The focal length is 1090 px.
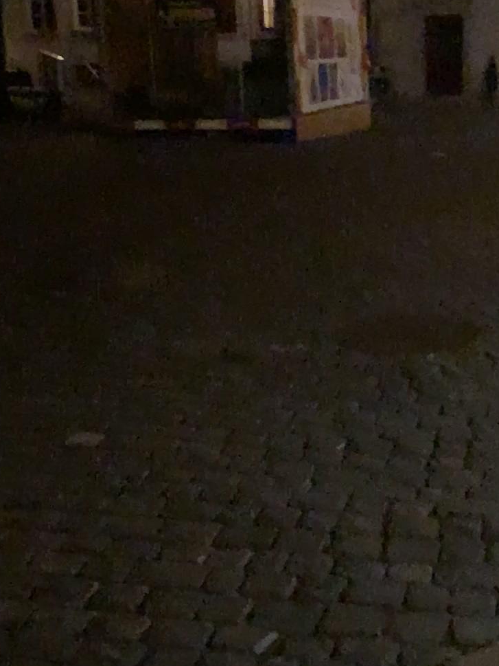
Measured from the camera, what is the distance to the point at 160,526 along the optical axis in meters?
3.33

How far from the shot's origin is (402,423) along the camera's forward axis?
13.2ft

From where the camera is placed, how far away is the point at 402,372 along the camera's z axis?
4.57 metres

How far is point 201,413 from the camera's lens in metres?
4.24

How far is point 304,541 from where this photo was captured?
3192mm

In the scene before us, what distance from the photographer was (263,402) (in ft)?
14.2

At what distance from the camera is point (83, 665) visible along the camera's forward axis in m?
2.63
